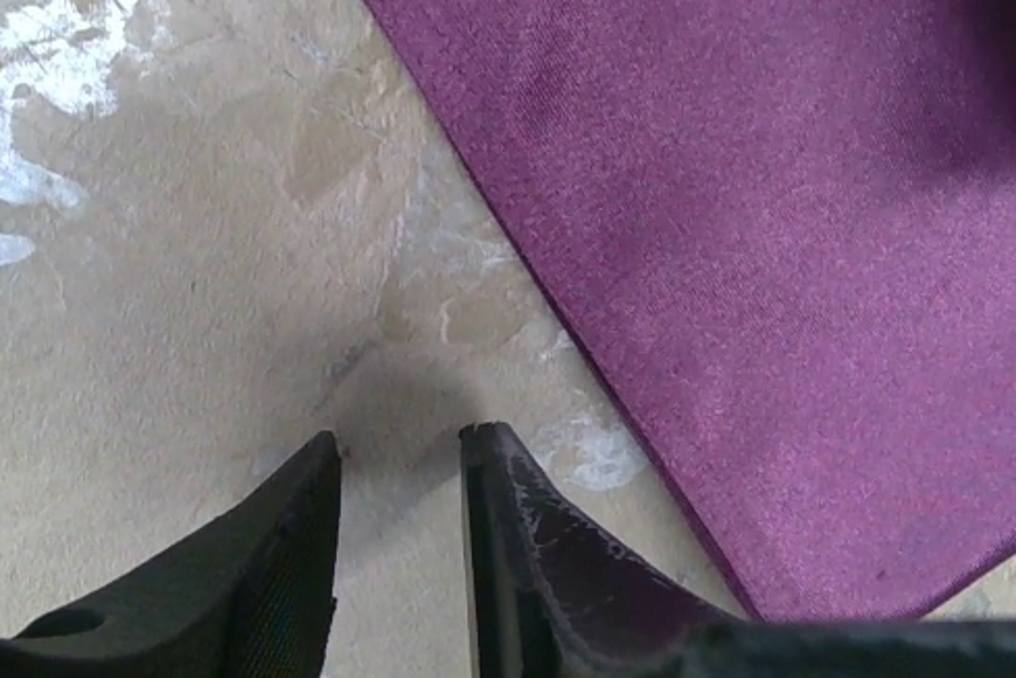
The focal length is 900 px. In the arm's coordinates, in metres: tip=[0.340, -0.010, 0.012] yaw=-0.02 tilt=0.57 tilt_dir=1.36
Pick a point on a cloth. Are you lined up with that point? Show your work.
Cloth: pixel (859, 46)
Where the gripper would land: (411, 433)
Error right in the image ~ 0.073 m
Error up in the image ~ 0.064 m
Image right, in the arm's axes = (cos(yaw), sin(yaw)) = (cos(-0.02), sin(-0.02)) = (1.000, -0.020)
Image up, in the arm's axes = (-sin(yaw), cos(yaw)) = (0.020, 1.000)
Move = error right * image right + error up * image up = 0.073 * (1.000, -0.020) + 0.064 * (0.020, 1.000) = (0.074, 0.063) m
New position = tip + move = (0.340, -0.010) + (0.074, 0.063) = (0.414, 0.053) m
Distance to move = sqrt(0.074**2 + 0.063**2) = 0.097 m
Lined up (within 0.02 m)? 0.097 >= 0.02, so no
